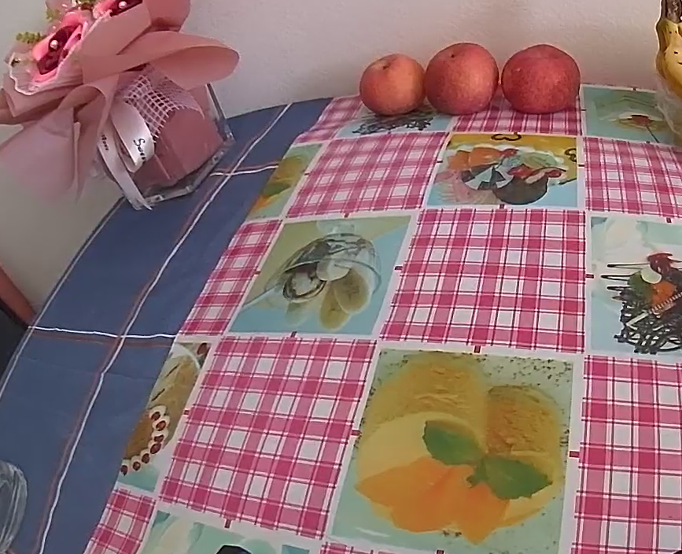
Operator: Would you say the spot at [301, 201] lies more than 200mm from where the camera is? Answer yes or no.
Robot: yes
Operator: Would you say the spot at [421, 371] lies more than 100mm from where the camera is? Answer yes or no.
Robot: yes
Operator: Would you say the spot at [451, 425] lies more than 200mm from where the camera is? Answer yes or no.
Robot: yes
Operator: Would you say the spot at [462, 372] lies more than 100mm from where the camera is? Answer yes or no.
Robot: yes
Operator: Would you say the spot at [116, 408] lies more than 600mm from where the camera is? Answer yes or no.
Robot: no
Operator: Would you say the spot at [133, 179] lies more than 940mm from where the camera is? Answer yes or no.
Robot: no
